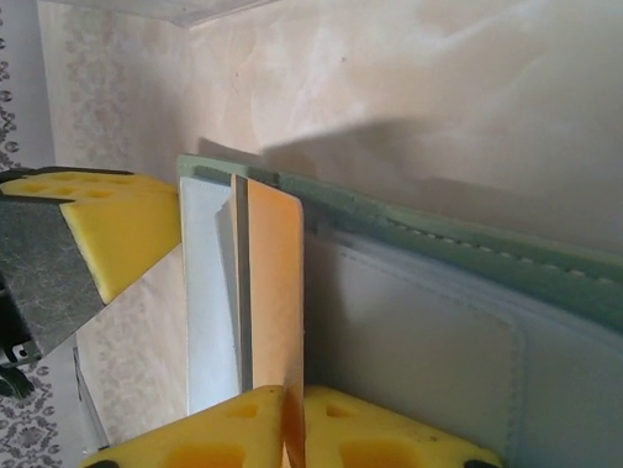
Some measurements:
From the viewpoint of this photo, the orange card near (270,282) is 0.101 m away.
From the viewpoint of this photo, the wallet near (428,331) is 0.077 m away.
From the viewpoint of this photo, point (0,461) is 0.626 m away.
